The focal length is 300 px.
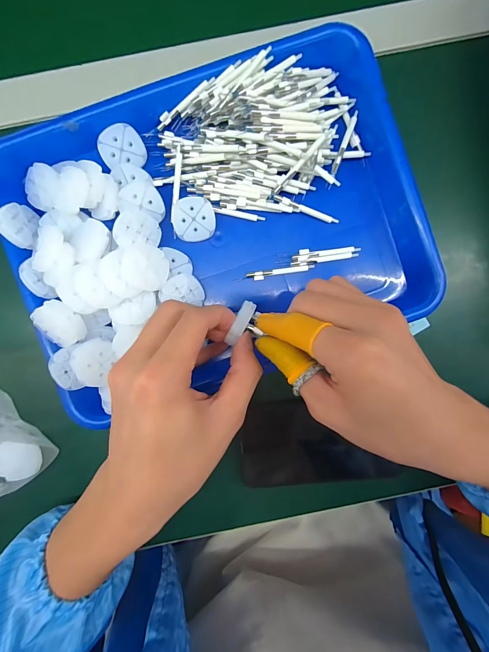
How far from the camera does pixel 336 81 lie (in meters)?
0.261

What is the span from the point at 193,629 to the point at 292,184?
0.377 metres

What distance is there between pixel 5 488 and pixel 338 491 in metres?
0.303

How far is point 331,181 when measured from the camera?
25.2cm

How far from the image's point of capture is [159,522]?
0.615 ft

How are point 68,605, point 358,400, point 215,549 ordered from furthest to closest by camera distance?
1. point 215,549
2. point 68,605
3. point 358,400

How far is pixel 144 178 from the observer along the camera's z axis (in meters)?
0.248

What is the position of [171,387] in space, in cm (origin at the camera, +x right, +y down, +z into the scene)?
(-3.8, 3.2, 15.8)

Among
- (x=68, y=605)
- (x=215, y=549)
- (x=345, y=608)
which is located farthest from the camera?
(x=215, y=549)

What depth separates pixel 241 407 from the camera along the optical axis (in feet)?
0.633

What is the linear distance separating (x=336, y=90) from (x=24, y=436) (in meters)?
0.401

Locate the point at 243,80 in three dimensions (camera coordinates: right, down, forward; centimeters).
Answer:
(-0.1, -18.6, 23.0)

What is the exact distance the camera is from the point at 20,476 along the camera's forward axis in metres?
0.262

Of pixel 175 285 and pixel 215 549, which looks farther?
pixel 215 549

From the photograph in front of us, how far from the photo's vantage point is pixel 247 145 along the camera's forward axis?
0.778 ft

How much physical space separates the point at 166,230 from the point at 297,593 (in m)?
0.329

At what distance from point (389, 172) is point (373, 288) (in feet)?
0.319

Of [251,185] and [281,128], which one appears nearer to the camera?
[281,128]

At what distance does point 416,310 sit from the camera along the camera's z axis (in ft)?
0.868

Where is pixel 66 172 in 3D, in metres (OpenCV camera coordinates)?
(-0.135, -0.117, 0.231)

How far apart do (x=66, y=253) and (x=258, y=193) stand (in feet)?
0.521

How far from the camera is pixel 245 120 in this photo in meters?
0.238

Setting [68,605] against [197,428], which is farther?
[68,605]
